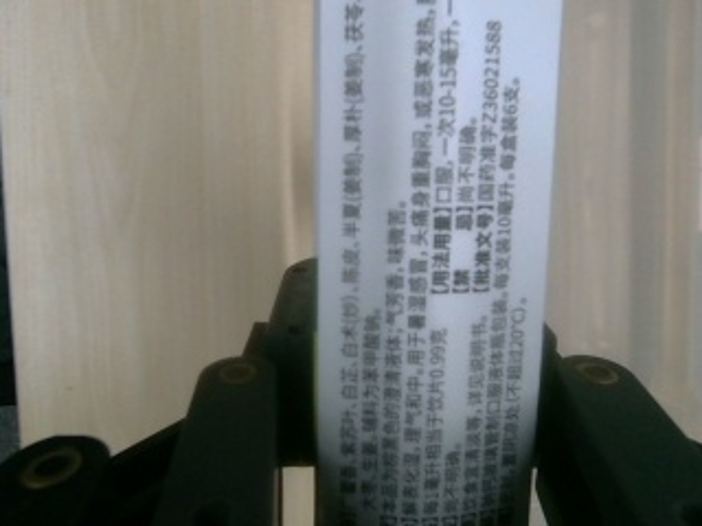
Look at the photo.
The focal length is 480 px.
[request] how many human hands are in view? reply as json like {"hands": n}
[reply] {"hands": 0}
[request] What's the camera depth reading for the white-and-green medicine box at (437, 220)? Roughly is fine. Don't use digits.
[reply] Six centimetres
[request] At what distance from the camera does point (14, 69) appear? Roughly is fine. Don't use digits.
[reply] Twenty-five centimetres
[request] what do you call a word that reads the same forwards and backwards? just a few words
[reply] a palindrome
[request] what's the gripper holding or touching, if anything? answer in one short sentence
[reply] it's holding a white box printed with chinese text.
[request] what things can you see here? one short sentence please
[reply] a white medicine box with chinese text, a black gripper and a pale wood-grain surface.
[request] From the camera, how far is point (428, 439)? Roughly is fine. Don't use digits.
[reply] Seven centimetres
